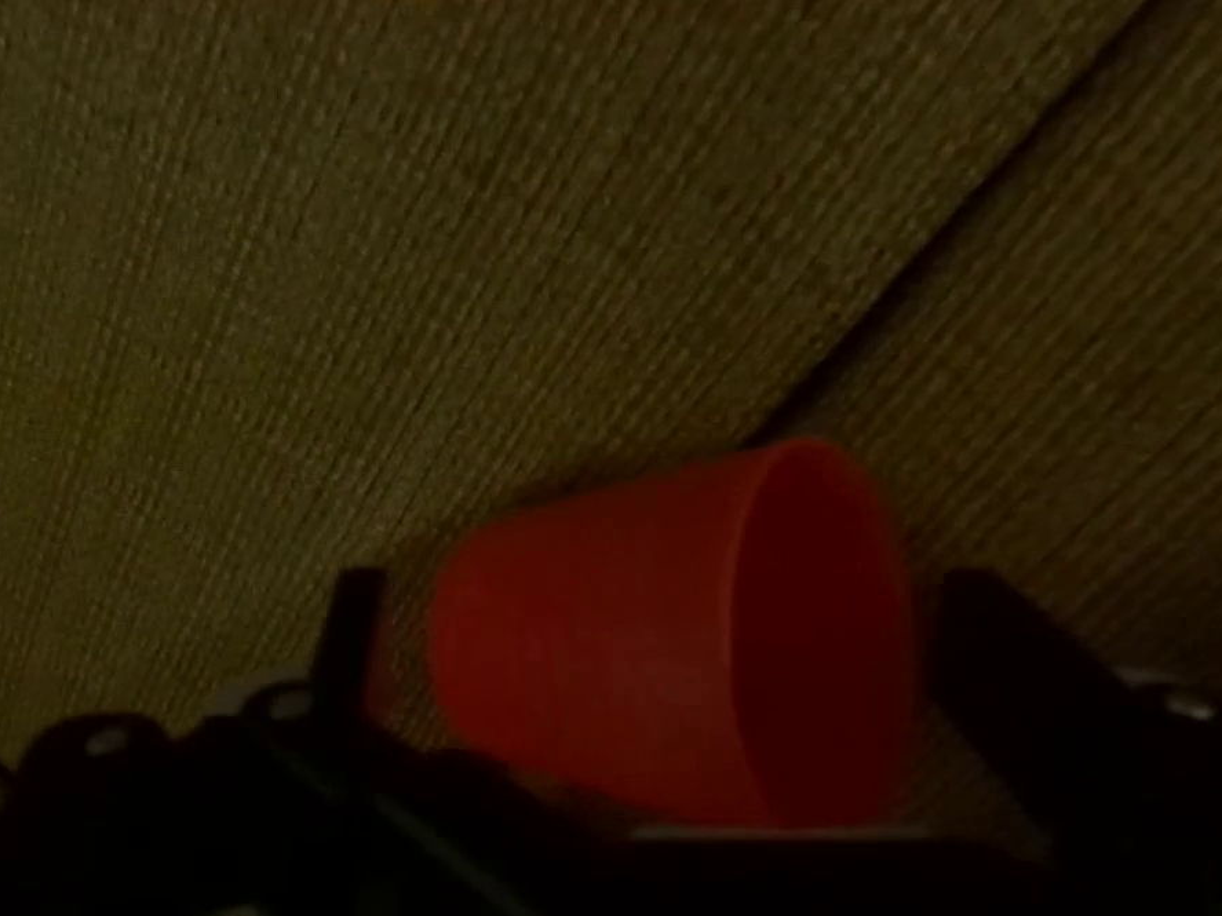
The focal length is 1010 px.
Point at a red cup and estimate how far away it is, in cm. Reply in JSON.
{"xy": [675, 652], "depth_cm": 16.8}
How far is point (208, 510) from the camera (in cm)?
27.1
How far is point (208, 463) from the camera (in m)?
0.263
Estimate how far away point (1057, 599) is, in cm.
19.9
